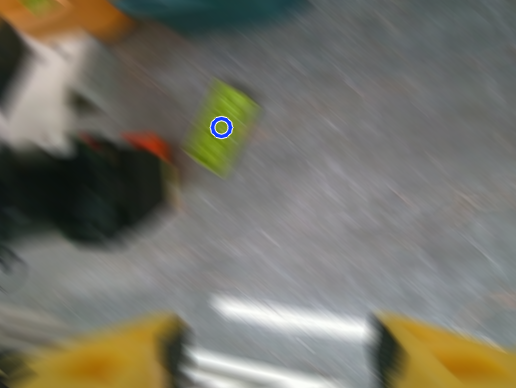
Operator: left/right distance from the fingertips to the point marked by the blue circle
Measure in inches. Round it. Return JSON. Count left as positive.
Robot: {"left_in": 2}
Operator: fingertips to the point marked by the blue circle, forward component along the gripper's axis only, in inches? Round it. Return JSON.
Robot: {"answer_in": 8}
